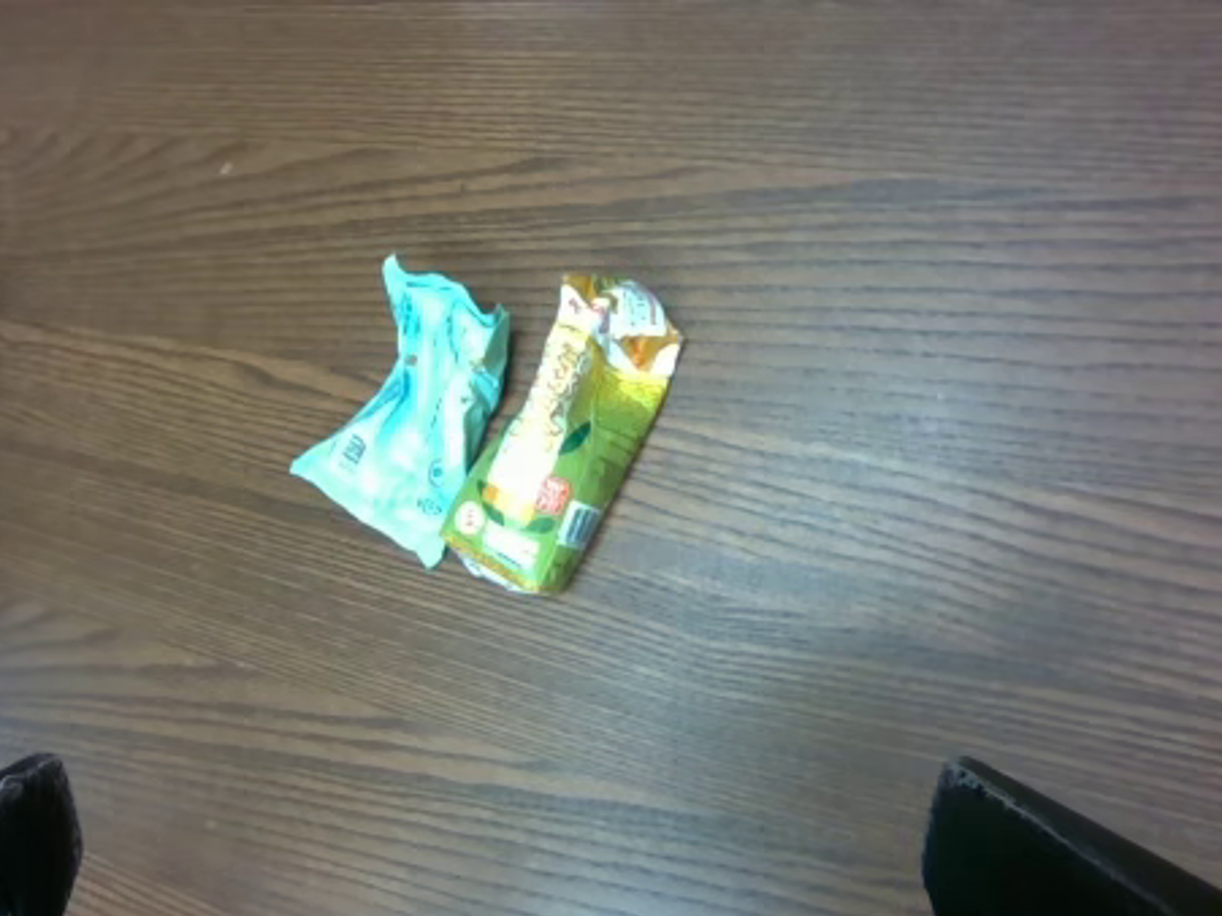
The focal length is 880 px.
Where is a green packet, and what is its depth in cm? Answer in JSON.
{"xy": [548, 472], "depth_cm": 36.7}
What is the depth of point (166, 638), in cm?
47.6
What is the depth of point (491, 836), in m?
0.405
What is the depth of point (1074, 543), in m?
0.341
